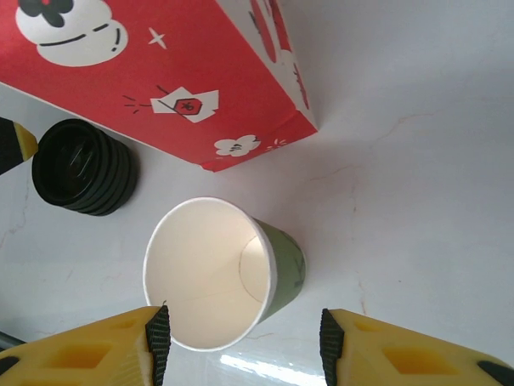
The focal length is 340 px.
Along where the gripper points, the separation between its tips and the takeout coffee cup is 14 cm.
From the end effector fingertips to the red bag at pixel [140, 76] it is 13 cm.
In this image, the takeout coffee cup sits on the gripper's left.
